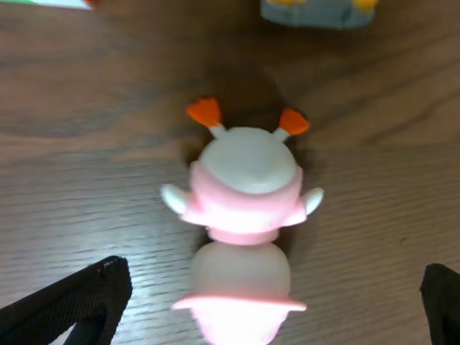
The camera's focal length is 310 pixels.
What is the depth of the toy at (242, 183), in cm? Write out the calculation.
Actual span ≈ 5.4 cm
Opposite edges: (235, 243), (250, 128)
Apparent span = √((250 − 235)² + (243 − 128)²) = 116 px
Depth = focal length × actual span / apparent span = 310 × 5.4 / 116 = 14.4 cm
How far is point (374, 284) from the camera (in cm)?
20.6
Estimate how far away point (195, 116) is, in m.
0.161
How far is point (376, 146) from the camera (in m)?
0.190
